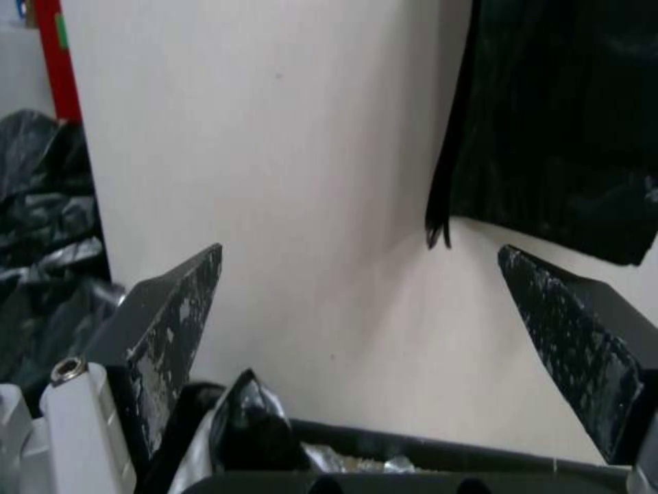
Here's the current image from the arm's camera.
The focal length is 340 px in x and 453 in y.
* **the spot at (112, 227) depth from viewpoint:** 50.5 centimetres
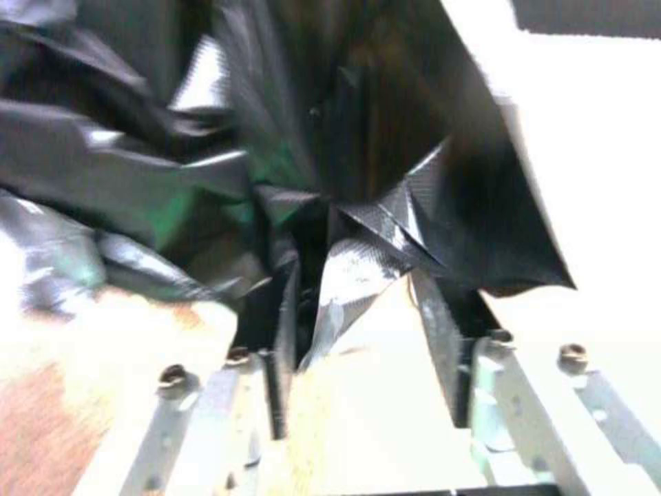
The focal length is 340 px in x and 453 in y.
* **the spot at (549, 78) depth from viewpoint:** 48.4 centimetres
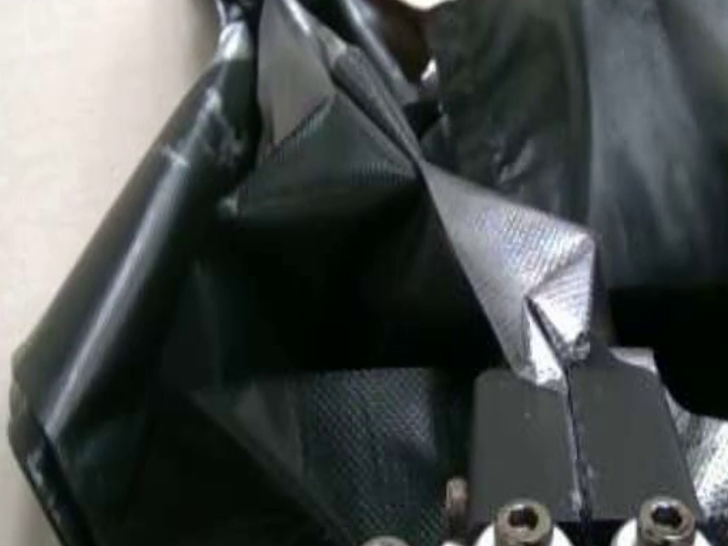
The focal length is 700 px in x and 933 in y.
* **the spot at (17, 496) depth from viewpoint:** 26.2 centimetres
